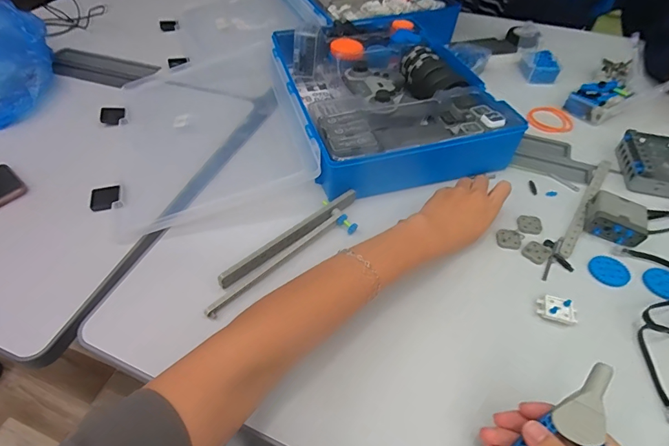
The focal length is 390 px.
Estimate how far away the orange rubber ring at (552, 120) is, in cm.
60.1
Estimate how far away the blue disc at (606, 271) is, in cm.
42.1
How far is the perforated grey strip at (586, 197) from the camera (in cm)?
47.8
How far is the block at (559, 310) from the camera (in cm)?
38.9
